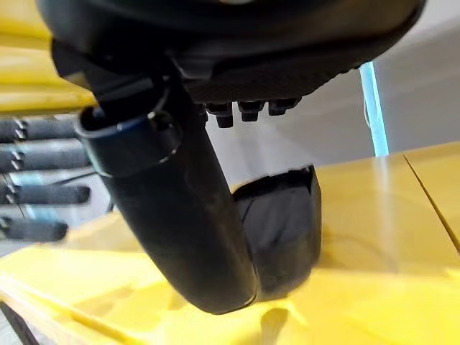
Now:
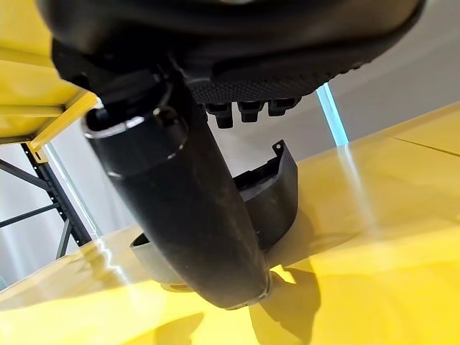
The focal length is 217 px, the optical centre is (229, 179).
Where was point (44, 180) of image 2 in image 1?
hidden
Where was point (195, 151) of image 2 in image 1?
on the gripper
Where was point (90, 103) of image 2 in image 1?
hidden
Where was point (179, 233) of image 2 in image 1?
on the gripper
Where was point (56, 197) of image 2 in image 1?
hidden
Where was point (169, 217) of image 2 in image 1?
on the gripper
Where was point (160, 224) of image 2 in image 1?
on the gripper
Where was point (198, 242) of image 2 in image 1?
on the gripper
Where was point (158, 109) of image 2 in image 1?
on the gripper
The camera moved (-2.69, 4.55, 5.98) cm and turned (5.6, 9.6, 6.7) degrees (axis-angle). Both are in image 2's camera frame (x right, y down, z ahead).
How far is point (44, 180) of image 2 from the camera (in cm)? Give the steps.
Same point in image 1: hidden, so can't triangulate
Estimated depth ~ 81.7 cm
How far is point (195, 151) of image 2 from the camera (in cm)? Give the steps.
Same point in image 1: it moves with the camera, so can't triangulate
Estimated depth ~ 6.0 cm
